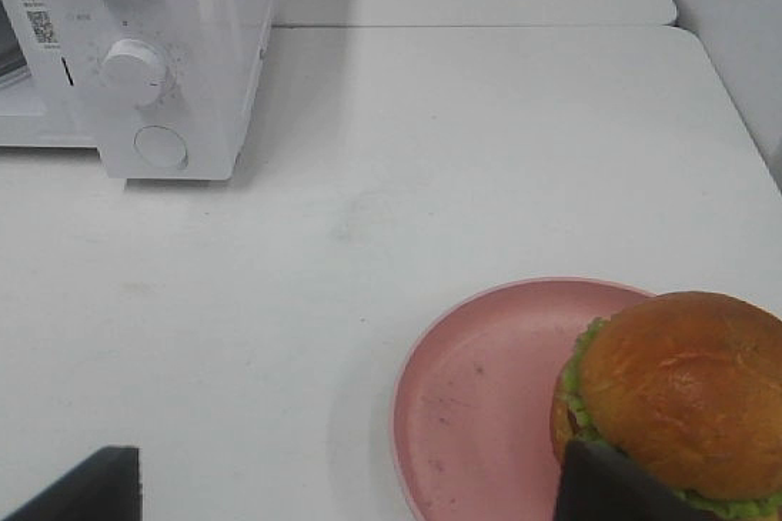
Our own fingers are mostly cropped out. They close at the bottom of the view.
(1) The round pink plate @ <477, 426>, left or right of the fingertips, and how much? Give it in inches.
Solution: Right: 3.0 inches
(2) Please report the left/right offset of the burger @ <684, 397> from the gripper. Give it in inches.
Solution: Right: 5.6 inches
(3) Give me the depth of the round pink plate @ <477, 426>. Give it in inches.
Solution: 15.5 inches
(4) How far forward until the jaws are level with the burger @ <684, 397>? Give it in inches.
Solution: 6.4 inches
